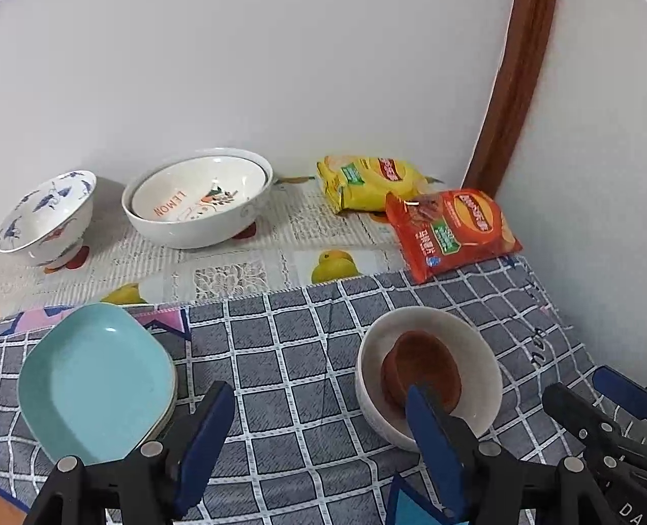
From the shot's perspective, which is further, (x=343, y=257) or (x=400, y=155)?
(x=400, y=155)

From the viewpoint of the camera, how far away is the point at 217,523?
0.510 feet

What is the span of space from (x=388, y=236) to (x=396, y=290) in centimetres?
10.6

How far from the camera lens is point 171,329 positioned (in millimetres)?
278

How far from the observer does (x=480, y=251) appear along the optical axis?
0.368 meters

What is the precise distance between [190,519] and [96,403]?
0.128 metres

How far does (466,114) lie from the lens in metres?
0.520

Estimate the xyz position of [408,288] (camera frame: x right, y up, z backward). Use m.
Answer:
(0.098, -0.028, -0.351)

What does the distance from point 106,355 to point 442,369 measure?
29.7 cm

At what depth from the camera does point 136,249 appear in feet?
1.179

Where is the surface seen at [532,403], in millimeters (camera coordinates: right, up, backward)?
(222, -138, -250)

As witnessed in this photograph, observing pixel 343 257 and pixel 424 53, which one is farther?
pixel 424 53

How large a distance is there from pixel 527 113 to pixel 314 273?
520 millimetres

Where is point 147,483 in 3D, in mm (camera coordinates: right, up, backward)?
(-42, -50, -51)

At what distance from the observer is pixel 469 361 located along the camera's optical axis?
239mm

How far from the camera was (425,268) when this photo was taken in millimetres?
340

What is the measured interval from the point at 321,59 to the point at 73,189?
0.423 m

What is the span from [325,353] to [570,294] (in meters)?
0.470

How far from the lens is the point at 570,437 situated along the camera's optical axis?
216mm

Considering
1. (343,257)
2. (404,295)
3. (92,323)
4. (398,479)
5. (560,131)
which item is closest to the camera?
(398,479)

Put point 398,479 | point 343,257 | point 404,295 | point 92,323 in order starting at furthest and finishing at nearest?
point 343,257, point 404,295, point 92,323, point 398,479

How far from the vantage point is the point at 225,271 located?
0.333m

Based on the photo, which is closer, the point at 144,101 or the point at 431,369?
the point at 431,369
